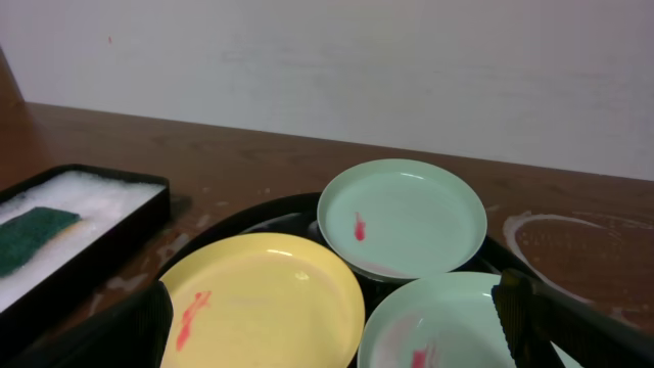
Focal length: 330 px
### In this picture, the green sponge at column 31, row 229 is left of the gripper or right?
From what I can see, left.

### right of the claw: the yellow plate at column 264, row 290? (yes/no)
No.

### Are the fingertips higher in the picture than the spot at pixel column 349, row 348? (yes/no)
Yes.

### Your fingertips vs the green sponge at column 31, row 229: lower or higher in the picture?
In the picture, the fingertips appear lower than the green sponge at column 31, row 229.

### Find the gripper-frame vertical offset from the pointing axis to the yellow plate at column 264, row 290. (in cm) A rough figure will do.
It's 15 centimetres down.

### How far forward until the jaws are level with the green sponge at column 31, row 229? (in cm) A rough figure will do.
22 centimetres from the fingertips.

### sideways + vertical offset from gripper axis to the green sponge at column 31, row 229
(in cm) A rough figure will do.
It's 32 centimetres left and 12 centimetres down in the gripper's frame.

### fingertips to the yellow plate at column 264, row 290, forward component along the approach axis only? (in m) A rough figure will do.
Roughly 0.16 metres.

